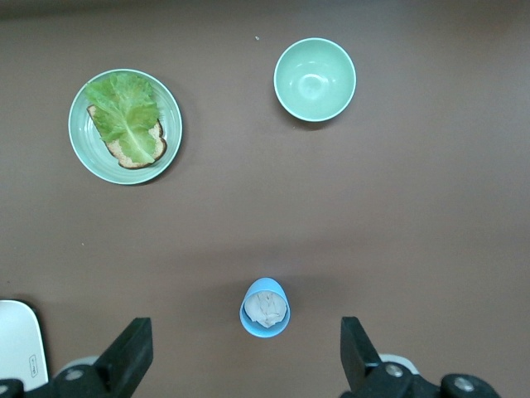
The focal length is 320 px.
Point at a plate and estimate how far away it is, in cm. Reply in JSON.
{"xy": [91, 149], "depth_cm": 57.5}
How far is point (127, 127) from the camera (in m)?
0.546
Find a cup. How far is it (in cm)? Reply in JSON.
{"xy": [263, 283], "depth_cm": 54.2}
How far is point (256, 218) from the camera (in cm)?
59.3
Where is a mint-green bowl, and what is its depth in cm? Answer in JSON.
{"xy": [315, 79], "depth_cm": 56.1}
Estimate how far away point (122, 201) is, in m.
0.593
